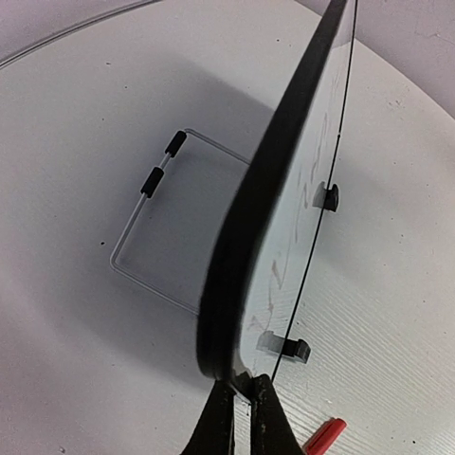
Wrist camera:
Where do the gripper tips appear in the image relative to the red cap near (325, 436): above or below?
above
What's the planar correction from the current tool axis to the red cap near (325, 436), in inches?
right: 2.5 inches, then down: 6.4 inches
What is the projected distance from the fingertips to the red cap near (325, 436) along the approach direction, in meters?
approximately 0.059 meters
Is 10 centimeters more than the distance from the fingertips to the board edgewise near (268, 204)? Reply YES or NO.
YES
